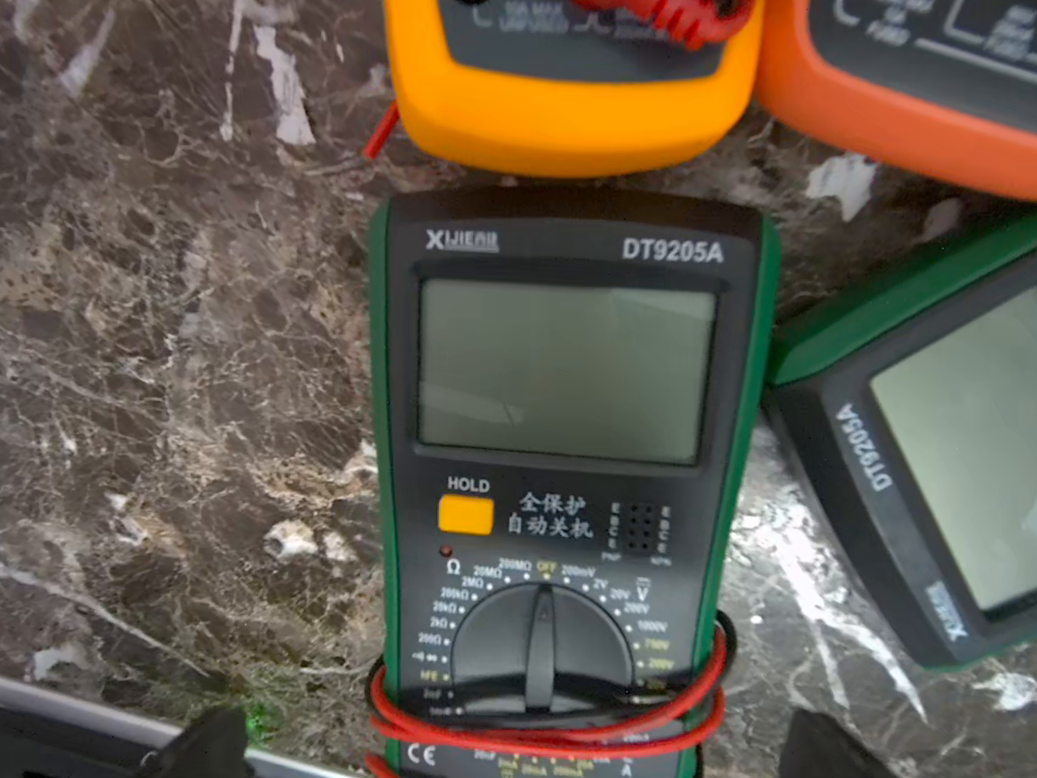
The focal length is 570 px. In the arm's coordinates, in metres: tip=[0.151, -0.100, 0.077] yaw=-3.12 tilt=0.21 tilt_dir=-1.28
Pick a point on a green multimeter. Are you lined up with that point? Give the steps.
Green multimeter: pixel (571, 316)
Spot straight below the gripper: (520, 601)
Gap right in the picture: about 0.010 m
Gap up in the picture: about 0.062 m
Picture right, in the arm's axes = (cos(yaw), sin(yaw)) = (cos(-3.12), sin(-3.12)) = (-1.000, -0.022)
Picture up, in the arm's axes = (-sin(yaw), cos(yaw)) = (0.022, -1.000)
Move = gap right * picture right + gap up * picture up = 0.010 * (-1.000, -0.022) + 0.062 * (0.022, -1.000) = (-0.009, -0.062) m
New position = tip + move = (0.151, -0.100) + (-0.009, -0.062) = (0.142, -0.162) m
Length of the move = sqrt((-0.009)^2 + (-0.062)^2) = 0.063 m
Lined up (within 0.02 m)? 0.063 >= 0.02, so no
